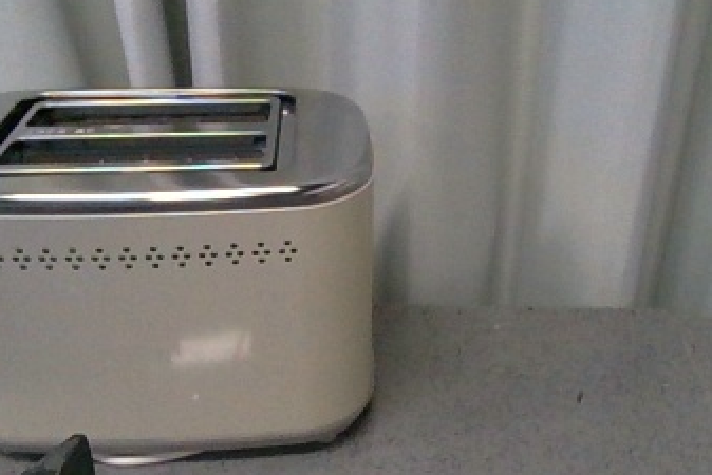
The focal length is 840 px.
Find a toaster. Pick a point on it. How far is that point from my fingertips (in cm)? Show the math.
Where the fingertips would meet: at (420, 458), depth ≈ 10.0 cm
Toaster: at (144, 260), depth ≈ 42.0 cm
Forward = object depth - fingertip depth = 42.0 - 10.0 = 32.0 cm
Right of the fingertips ≈ -11.2 cm
Down from the fingertips ≈ -2.7 cm
Total distance = √(forward² + right² + down²) = √(32.0² + (-11.2)² + (-2.7)²) = 34.0 cm
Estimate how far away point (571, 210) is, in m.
0.636
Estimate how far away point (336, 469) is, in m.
0.494
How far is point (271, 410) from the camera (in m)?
0.476
